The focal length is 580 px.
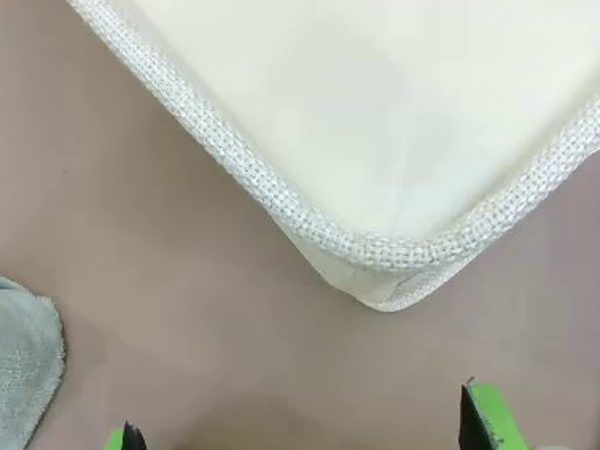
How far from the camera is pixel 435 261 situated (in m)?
0.106

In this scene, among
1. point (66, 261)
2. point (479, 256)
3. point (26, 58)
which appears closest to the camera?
point (479, 256)

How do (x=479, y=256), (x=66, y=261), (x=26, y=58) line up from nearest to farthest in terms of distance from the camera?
(x=479, y=256)
(x=66, y=261)
(x=26, y=58)

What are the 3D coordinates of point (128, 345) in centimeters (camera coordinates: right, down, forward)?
(-7.9, 5.6, 25.5)

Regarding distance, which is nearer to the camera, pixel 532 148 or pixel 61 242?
pixel 532 148

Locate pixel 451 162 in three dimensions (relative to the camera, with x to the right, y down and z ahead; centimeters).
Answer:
(6.6, -2.7, 24.6)

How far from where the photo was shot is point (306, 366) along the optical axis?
0.244 m

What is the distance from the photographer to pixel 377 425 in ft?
0.776

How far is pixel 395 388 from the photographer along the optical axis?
0.238 meters

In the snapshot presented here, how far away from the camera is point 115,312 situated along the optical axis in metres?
0.258

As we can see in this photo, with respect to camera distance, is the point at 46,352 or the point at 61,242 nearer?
the point at 46,352

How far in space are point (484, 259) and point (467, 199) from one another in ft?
0.088

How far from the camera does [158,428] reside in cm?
24.8

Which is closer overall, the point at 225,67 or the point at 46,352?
the point at 46,352

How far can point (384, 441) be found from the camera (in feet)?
0.772

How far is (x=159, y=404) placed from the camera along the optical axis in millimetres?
249

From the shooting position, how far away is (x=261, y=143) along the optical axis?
0.259 m

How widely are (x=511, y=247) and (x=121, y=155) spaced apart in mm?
186

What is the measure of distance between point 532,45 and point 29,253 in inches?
10.46

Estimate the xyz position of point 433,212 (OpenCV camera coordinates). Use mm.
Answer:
(57, -6, 244)

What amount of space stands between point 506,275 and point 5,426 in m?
0.236

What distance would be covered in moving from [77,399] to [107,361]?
0.026 meters

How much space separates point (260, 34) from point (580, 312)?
0.638 feet
